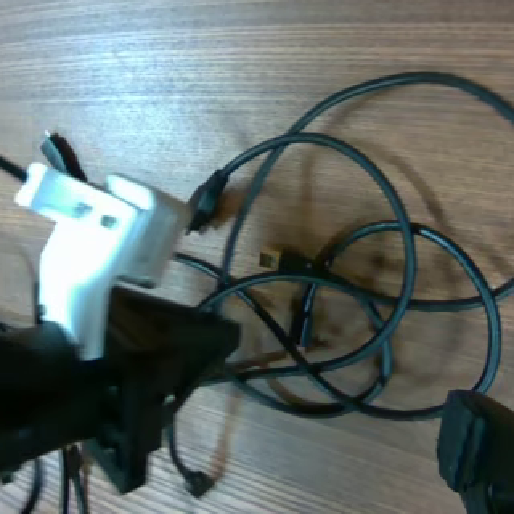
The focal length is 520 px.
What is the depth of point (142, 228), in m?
0.213
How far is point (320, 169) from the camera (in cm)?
30.2
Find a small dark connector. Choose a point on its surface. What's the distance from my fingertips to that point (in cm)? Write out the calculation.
Where the fingertips would meet: at (218, 415), depth ≈ 9.5 cm
Small dark connector: at (204, 198), depth ≈ 32.1 cm
Forward = object depth − fingertip depth = 32.1 − 9.5 = 22.6 cm
Right of the fingertips ≈ -0.9 cm
Down from the fingertips ≈ -5.0 cm
Total distance = √(forward² + right² + down²) = √(22.6² + (-0.9)² + (-5.0)²) = 23.2 cm
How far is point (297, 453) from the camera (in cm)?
32.1
